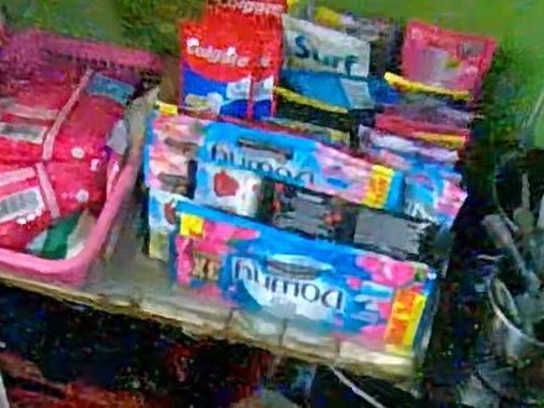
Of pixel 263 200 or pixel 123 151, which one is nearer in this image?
pixel 263 200

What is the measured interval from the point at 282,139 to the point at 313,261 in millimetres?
113

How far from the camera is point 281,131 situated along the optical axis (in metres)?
0.696

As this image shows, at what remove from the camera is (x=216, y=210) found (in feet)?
2.349

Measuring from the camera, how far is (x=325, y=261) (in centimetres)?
68.3

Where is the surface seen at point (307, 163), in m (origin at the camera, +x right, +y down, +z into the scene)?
(0.032, -0.036, 0.701)

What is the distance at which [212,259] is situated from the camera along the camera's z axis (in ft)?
2.291

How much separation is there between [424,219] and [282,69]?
188mm

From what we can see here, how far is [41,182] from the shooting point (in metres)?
0.764

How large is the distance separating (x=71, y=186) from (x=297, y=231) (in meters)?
0.237

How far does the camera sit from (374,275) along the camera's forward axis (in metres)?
0.677

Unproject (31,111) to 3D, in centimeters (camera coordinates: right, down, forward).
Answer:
(-24.8, -9.5, 80.1)

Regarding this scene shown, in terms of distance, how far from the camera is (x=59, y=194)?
0.765 metres

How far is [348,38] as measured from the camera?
0.695 metres

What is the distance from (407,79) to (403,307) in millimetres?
198

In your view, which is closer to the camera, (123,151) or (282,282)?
(282,282)

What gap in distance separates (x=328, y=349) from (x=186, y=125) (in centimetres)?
24.8

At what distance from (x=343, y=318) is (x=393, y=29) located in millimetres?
262

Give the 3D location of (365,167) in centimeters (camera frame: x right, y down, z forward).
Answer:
(8.2, -3.2, 68.1)

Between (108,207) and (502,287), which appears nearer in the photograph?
(502,287)

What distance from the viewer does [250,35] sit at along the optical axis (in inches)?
28.14
